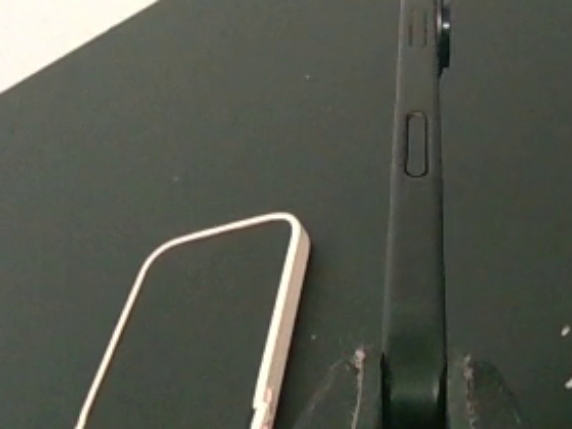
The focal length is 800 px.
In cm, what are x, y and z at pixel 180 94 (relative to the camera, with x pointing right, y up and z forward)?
(-6.1, 7.2, 48.6)

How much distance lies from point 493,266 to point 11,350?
223 mm

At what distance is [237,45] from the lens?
0.494 metres

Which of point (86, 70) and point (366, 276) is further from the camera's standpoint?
point (86, 70)

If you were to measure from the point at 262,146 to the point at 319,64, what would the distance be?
6.4cm

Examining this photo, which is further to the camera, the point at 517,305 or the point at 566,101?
the point at 566,101

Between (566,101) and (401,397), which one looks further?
(566,101)

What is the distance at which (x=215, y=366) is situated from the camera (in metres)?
0.297

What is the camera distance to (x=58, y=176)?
485 mm

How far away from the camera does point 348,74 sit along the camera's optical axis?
409mm

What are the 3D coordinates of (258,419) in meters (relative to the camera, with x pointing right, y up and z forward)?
(-0.008, -0.065, 0.269)

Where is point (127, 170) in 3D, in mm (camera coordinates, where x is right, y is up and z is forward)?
(-84, 25, 450)

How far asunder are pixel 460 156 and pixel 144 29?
336 millimetres

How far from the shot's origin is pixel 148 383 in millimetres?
309

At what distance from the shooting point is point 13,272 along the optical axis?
0.430 meters

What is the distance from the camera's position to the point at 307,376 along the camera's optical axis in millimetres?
283

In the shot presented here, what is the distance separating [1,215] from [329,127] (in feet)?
0.695

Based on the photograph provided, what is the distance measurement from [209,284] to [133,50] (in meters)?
0.292

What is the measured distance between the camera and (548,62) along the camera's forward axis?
13.18 inches

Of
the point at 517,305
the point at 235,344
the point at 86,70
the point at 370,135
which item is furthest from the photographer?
the point at 86,70

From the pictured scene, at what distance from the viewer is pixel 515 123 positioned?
0.318 meters

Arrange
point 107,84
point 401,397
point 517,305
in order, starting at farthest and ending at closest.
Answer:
point 107,84 → point 517,305 → point 401,397

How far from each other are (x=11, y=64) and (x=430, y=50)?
0.537m
